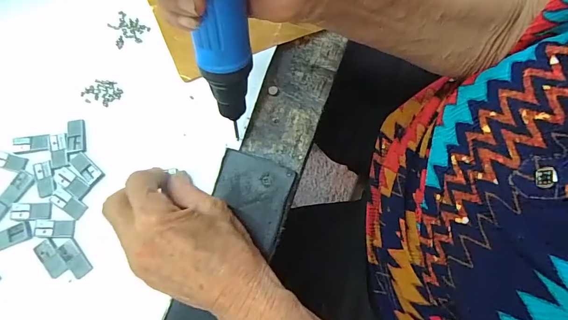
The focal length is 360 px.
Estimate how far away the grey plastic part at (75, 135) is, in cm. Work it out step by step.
Opposite edges: (75, 120), (76, 152)
Physical span ≈ 2.6 cm
Span in pixels = √((76 - 75)² + (152 - 120)²) = 32 px
Depth = focal length × physical span / span in pixels = 360 × 2.6 / 32 = 29.2 cm
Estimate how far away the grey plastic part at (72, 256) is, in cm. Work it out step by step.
Opposite edges: (64, 243), (85, 275)
Physical span ≈ 2.8 cm
Span in pixels = √((85 - 64)² + (275 - 243)²) = 38 px
Depth = focal length × physical span / span in pixels = 360 × 2.8 / 38 = 26.5 cm
